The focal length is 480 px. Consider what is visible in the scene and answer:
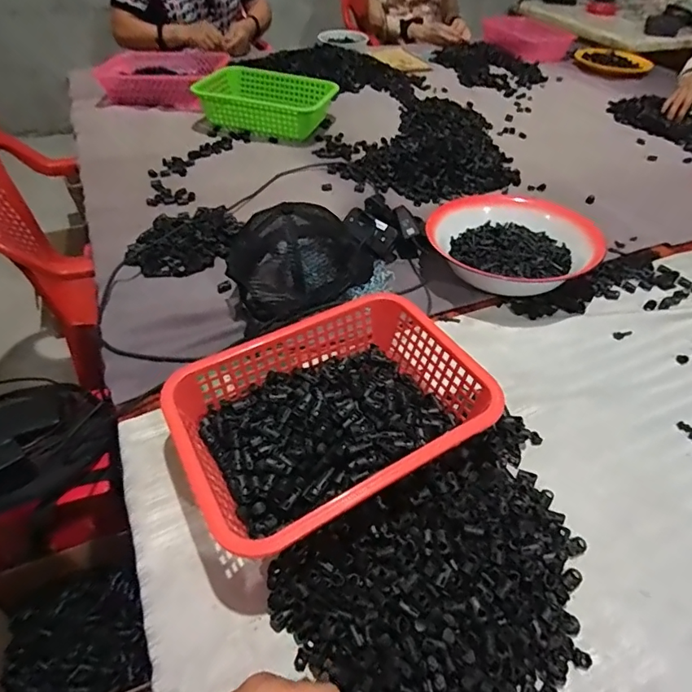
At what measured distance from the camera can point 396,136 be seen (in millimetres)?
1087

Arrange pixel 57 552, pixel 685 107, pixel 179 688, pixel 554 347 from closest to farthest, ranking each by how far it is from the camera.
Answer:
1. pixel 179 688
2. pixel 554 347
3. pixel 57 552
4. pixel 685 107

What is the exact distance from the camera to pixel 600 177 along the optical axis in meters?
1.020

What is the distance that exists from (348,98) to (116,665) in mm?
1296

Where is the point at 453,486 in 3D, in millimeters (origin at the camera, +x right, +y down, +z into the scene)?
(100, 132, 452)

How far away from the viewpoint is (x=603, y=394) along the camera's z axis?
59.3 centimetres

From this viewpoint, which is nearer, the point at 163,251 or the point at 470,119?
the point at 163,251

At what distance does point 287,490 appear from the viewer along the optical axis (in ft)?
1.496

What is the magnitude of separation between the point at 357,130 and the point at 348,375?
77.1 cm

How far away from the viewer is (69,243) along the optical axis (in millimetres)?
1256

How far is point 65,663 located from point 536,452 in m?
0.752

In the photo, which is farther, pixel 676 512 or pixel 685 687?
pixel 676 512

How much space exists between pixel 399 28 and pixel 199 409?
170.4cm

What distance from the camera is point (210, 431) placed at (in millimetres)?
490

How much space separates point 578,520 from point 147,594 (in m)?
0.407

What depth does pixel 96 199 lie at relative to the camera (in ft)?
2.691

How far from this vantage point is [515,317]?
68.3cm

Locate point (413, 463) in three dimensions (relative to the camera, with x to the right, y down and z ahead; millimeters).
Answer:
(60, 104, 425)

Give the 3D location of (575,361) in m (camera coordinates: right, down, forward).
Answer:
(0.300, 0.021, 0.631)

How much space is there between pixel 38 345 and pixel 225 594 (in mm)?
1034

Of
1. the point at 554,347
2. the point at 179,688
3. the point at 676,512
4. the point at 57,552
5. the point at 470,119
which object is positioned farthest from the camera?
the point at 470,119

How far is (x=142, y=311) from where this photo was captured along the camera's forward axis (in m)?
0.651

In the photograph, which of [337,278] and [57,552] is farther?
[57,552]
